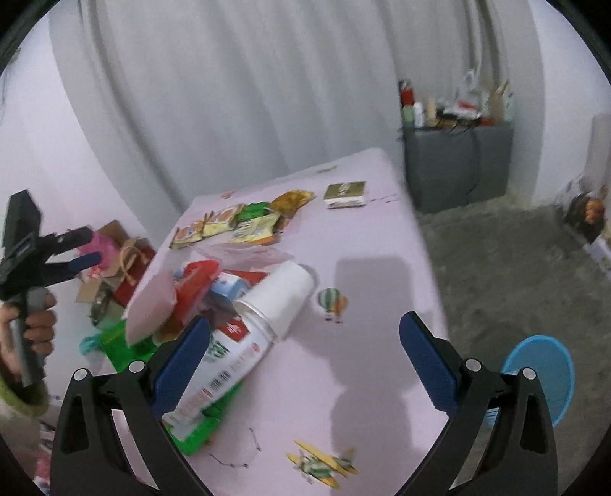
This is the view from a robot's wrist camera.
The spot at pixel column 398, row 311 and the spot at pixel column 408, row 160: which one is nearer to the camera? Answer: spot at pixel column 398, row 311
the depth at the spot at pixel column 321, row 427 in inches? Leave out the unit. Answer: 7.5
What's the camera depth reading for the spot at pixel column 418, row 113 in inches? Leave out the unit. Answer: 29.7
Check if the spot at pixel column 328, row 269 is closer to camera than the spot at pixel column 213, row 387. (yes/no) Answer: no
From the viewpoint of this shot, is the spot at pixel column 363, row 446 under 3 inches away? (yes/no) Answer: no
